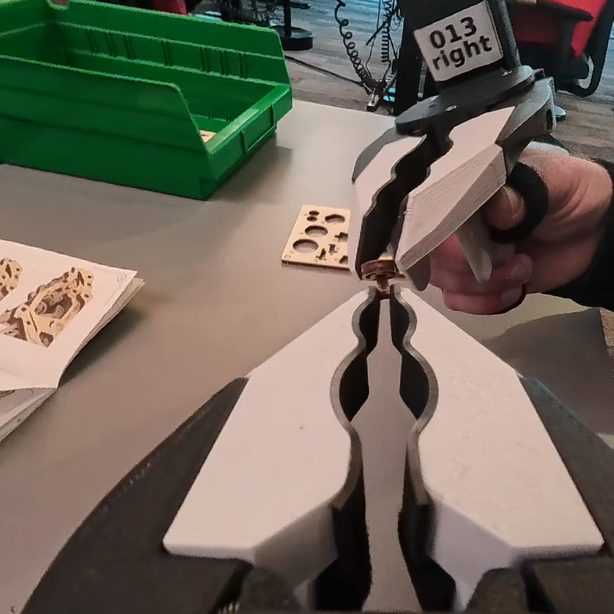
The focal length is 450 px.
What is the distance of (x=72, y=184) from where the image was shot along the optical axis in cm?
47.7

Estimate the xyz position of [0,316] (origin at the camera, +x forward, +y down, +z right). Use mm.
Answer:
(320, 9, -183)

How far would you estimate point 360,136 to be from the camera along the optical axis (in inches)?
22.67

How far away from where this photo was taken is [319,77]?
3.073m

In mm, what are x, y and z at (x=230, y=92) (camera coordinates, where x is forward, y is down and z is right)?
(574, -248, -79)

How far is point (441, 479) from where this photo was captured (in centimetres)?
6.8

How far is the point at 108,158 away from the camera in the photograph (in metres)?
0.455

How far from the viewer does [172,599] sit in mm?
59

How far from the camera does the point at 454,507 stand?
6.3 centimetres

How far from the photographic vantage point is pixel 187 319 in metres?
0.331

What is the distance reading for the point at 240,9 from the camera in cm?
377.4

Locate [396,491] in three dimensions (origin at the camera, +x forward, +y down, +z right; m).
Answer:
(0.224, 0.098, 0.049)
